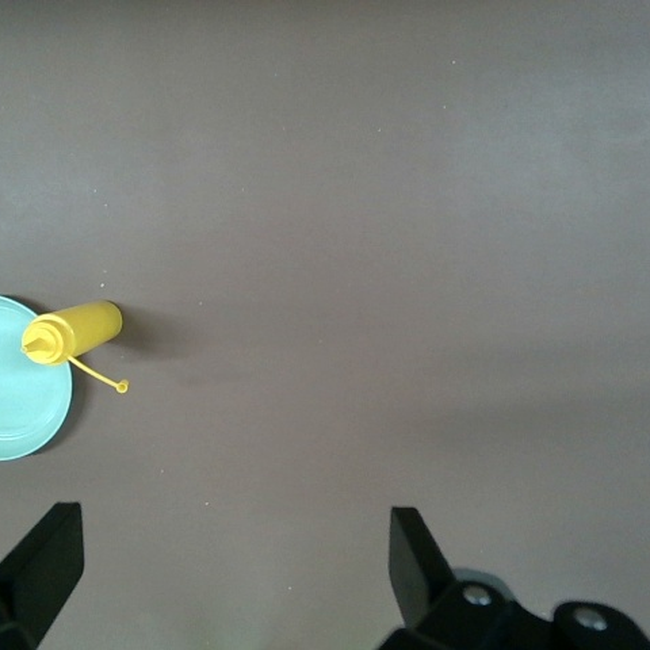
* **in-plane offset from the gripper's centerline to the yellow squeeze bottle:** left 18cm, up 2cm
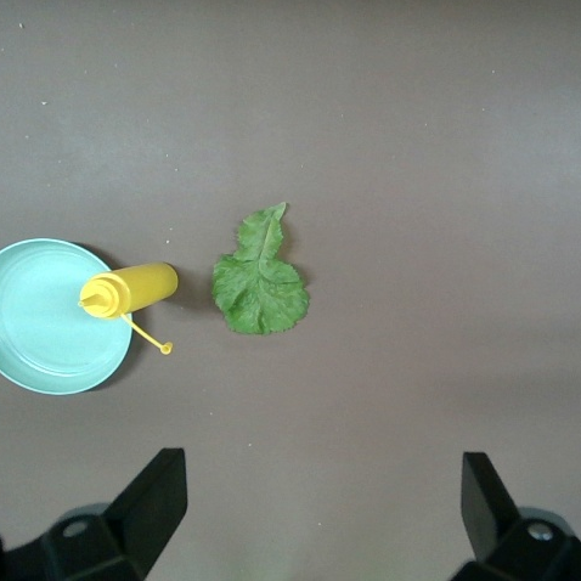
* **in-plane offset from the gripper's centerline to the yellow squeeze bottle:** left 22cm, up 2cm
